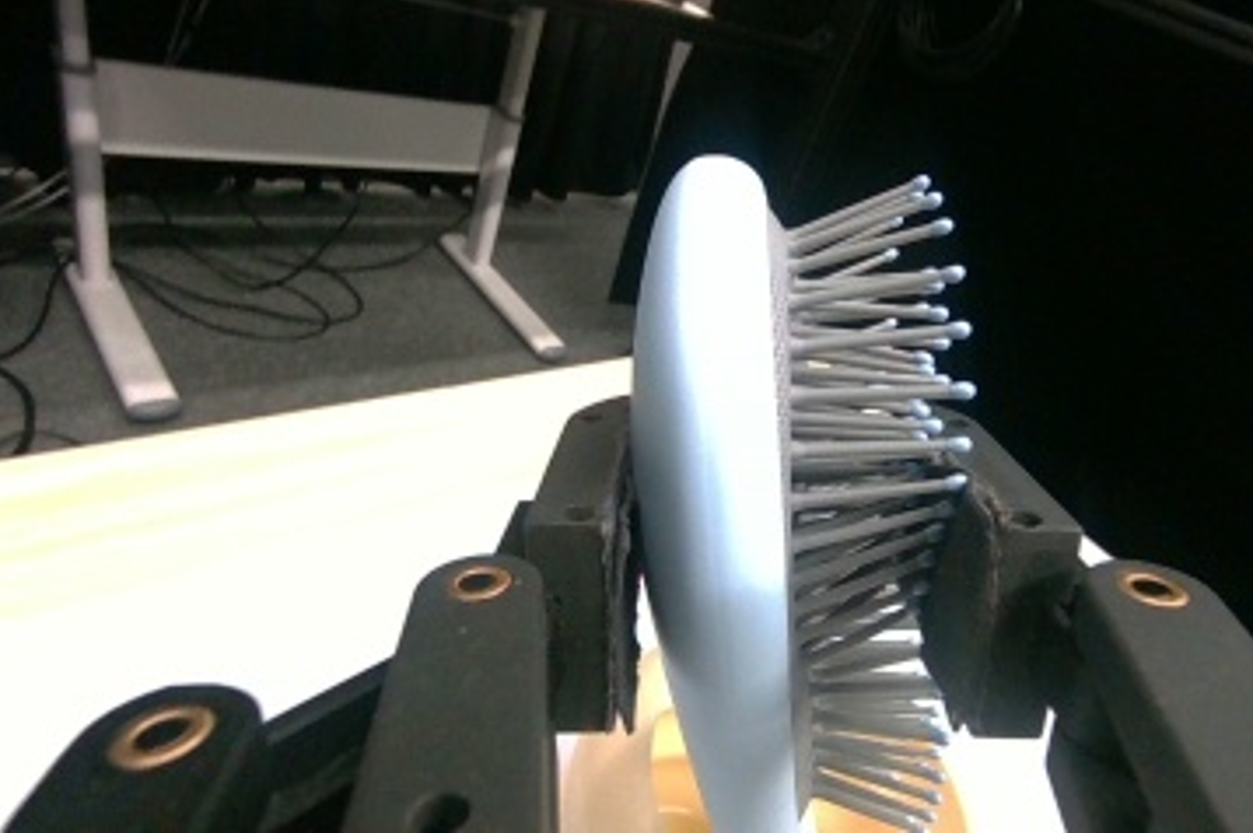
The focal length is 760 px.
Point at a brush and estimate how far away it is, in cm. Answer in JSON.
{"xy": [806, 404], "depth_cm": 9.4}
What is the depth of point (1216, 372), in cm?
104.9
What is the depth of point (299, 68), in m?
1.347
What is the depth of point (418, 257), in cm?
174.3
